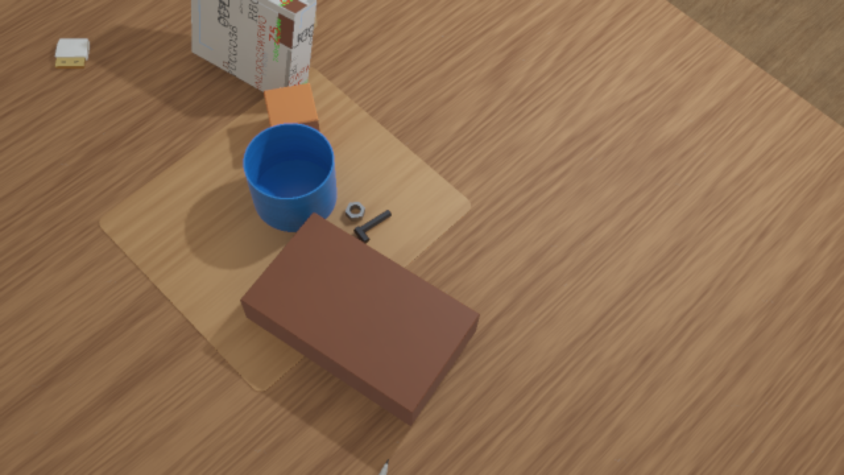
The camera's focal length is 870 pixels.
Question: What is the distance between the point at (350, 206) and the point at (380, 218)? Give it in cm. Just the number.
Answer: 3.1

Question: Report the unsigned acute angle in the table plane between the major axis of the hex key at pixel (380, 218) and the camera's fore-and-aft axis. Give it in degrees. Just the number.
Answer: 49

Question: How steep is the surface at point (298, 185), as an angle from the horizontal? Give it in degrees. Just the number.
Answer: 0

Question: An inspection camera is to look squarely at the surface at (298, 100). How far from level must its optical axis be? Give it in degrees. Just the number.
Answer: 90

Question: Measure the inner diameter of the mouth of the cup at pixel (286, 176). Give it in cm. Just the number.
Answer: 7.7

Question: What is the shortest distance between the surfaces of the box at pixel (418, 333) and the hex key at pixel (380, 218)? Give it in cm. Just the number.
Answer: 1.3

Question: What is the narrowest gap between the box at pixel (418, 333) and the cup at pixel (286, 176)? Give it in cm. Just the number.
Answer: 0.5

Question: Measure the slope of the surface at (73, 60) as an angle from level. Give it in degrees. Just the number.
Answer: 10

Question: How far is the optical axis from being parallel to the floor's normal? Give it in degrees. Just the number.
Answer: 28

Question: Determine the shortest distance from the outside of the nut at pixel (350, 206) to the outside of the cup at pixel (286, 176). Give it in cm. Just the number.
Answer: 1.3

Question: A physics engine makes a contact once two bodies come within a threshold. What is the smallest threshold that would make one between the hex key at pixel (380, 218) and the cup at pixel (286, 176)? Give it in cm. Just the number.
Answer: 2.9

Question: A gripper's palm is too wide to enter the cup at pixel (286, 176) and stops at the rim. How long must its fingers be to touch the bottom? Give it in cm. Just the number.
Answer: 5.7

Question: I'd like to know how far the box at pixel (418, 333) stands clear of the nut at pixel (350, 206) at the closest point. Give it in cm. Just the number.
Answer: 2.7

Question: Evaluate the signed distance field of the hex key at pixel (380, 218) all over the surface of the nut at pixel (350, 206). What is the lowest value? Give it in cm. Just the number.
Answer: 0.6

